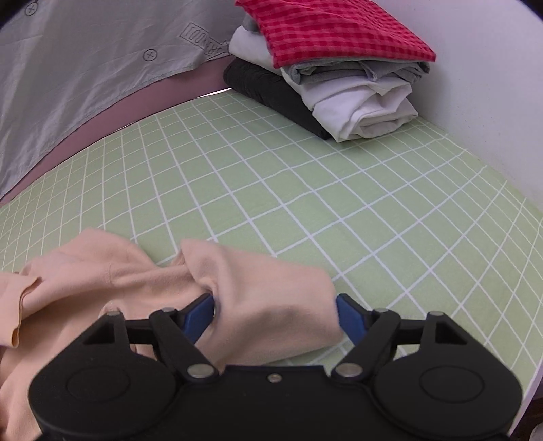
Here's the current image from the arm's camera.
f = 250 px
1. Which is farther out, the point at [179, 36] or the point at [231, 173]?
The point at [179, 36] sits farther back.
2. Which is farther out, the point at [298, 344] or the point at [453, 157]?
The point at [453, 157] sits farther back.
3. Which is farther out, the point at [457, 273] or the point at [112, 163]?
The point at [112, 163] sits farther back.
